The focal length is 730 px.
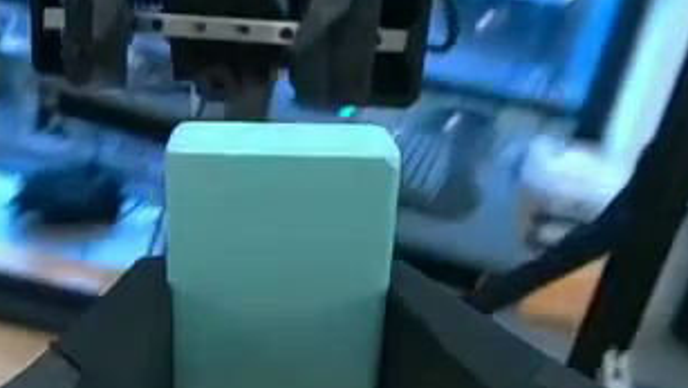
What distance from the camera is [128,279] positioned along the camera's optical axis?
0.307 feet

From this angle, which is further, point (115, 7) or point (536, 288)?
point (536, 288)

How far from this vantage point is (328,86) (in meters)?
0.322

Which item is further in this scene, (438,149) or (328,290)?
(438,149)

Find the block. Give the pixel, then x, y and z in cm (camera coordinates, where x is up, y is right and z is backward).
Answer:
(279, 317), at (-1.7, -0.9, -9.8)

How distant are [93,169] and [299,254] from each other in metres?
3.287

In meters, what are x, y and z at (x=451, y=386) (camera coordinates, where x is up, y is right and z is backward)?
(-0.020, 0.011, -0.080)

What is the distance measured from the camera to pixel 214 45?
0.346 meters

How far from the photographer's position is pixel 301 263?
0.317 feet

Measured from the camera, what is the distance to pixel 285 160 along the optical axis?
0.302ft

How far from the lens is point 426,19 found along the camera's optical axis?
1.163 feet

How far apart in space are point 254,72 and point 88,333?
287mm

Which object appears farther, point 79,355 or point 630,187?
point 630,187

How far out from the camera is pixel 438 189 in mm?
1229

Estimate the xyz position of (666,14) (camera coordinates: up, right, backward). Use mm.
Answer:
(771, 1353, -3349)

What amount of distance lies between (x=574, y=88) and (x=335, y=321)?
3707 mm

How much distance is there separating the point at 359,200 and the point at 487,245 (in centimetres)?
101.8

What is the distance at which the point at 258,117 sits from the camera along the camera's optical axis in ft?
1.206
